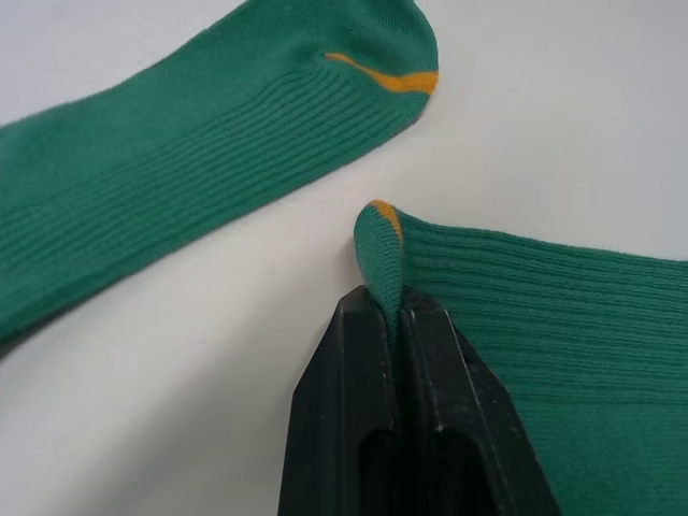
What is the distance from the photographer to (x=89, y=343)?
0.313 feet

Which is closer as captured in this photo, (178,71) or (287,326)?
(287,326)

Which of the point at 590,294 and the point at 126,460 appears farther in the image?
the point at 590,294

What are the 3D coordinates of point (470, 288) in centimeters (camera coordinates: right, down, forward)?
(3.1, 0.8, 10.4)

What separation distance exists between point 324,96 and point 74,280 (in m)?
0.086

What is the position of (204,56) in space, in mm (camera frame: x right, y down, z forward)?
(-45, -65, 139)

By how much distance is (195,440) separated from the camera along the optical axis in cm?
8.7

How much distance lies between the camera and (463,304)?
0.339 feet

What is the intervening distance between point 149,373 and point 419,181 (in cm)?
8.3

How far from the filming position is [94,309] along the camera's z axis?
0.322ft

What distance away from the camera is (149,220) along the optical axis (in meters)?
0.108

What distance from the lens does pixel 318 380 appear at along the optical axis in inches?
2.58

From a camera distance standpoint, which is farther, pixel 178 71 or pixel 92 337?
pixel 178 71

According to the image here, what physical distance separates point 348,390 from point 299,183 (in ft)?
0.244

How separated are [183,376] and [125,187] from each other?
0.170ft

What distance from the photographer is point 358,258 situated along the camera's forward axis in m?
0.105

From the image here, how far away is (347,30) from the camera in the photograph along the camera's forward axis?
14.6cm

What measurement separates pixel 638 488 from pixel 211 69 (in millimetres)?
160

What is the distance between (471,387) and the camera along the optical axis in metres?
0.063

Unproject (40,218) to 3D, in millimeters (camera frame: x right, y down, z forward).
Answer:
(-74, -9, 103)

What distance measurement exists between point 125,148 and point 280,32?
6.7cm
